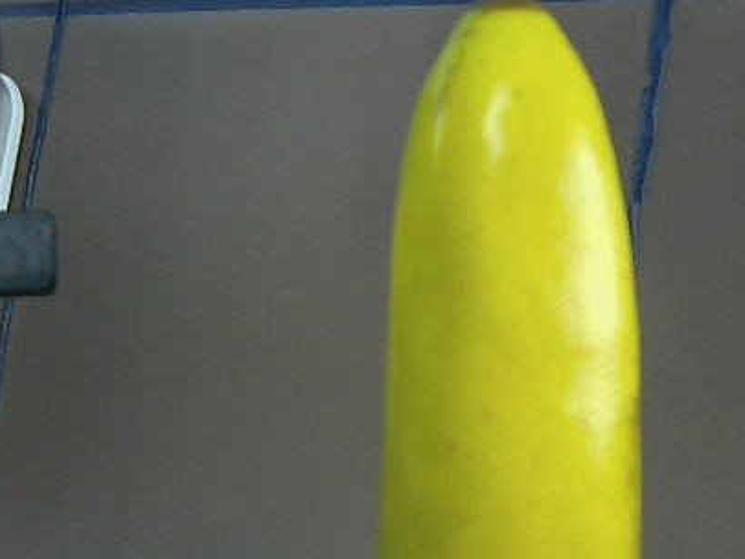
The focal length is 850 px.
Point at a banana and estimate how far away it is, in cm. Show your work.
Position in the image: (512, 444)
Edges: (389, 346), (637, 346)
Size in pixels = 637 - 389 = 248 px
True size ≈ 3.5 cm
Depth = focal length · true size / size in pixels = 850 · 3.5 / 248 = 12.0 cm
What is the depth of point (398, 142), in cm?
45.4
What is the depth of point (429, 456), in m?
0.115
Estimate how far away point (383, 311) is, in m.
0.446
